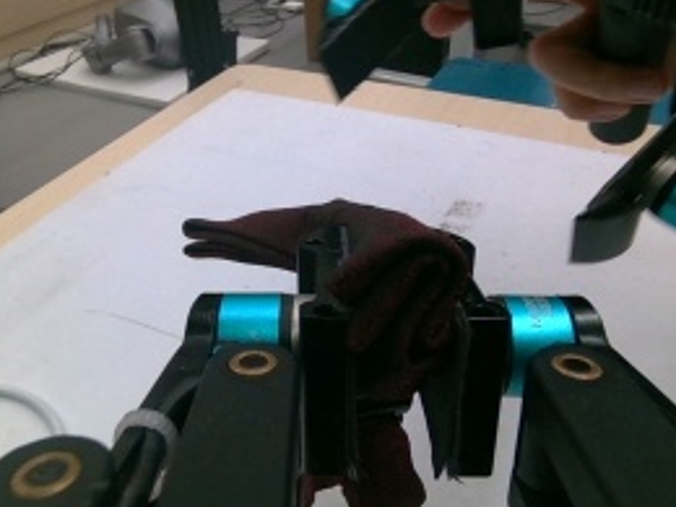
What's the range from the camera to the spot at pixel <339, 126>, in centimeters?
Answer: 54.0
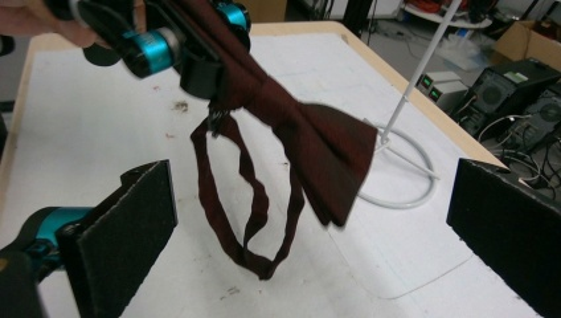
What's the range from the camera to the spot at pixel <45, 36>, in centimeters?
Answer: 44.2
